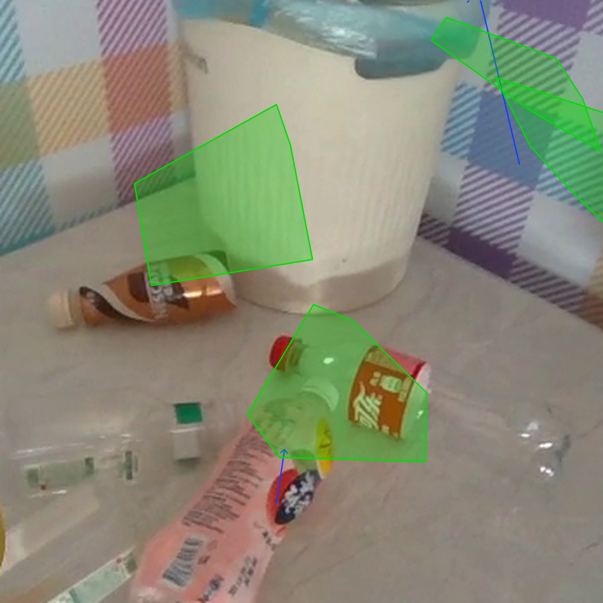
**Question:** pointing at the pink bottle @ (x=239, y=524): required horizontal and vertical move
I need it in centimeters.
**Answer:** 4.0 centimetres to the left and 24.8 centimetres down

